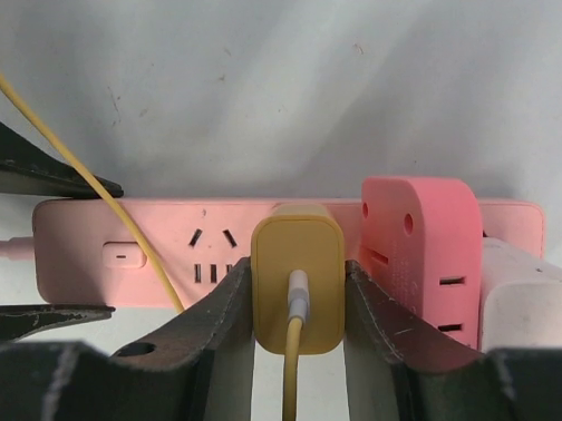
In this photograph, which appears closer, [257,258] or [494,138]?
[257,258]

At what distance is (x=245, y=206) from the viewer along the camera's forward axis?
170 millimetres

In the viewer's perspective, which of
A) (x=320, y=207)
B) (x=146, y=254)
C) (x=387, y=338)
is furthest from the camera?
(x=146, y=254)

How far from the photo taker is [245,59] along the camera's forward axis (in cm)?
18.6

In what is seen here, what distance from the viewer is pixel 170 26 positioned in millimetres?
187

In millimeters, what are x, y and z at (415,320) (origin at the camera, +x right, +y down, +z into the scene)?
(28, 23, 90)

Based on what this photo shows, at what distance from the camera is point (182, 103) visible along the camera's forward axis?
0.192m

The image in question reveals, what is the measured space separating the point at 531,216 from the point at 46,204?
0.629 ft

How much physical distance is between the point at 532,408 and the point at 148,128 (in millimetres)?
189

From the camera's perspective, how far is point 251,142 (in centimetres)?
19.2

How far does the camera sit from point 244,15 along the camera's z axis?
183 millimetres

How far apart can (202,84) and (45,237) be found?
91mm

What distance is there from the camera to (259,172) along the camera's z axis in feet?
0.637

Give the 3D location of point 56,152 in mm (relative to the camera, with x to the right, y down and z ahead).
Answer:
(-101, -26, 201)

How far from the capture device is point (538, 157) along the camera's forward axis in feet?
0.593

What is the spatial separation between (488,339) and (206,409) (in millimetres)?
83

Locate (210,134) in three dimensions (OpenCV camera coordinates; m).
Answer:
(-0.031, -0.033, 0.193)

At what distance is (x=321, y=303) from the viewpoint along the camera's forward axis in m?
0.126

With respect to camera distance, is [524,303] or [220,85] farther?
[220,85]

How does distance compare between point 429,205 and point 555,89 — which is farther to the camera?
point 555,89

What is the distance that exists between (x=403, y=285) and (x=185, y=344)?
69mm

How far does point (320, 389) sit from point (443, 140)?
0.130 m

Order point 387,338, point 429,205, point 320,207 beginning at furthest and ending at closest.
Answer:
point 320,207 > point 429,205 > point 387,338
